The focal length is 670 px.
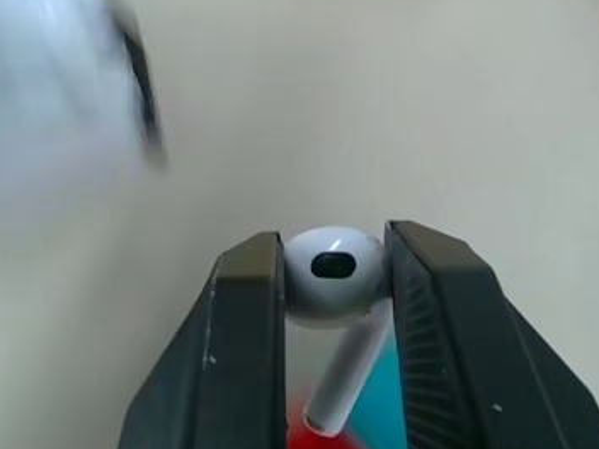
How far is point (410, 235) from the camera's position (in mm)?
89

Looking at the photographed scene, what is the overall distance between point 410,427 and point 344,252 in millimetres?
28

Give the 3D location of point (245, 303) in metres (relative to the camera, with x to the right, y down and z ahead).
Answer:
(-0.006, 0.009, 0.073)

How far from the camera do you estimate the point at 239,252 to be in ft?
0.280

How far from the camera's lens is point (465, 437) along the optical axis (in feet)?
0.206

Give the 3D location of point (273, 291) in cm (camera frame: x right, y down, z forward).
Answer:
(-0.3, 0.7, 7.5)

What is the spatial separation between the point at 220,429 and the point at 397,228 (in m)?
0.041

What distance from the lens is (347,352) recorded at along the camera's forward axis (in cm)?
11.1

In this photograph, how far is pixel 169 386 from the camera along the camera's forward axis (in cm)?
6.7

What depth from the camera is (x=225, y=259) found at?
0.274 ft

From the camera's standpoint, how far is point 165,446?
61mm

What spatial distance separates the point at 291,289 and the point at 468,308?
1.24 inches

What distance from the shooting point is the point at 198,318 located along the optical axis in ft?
0.239

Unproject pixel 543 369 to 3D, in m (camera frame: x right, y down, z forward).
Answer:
(0.024, 0.014, 0.067)

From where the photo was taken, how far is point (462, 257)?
80 millimetres
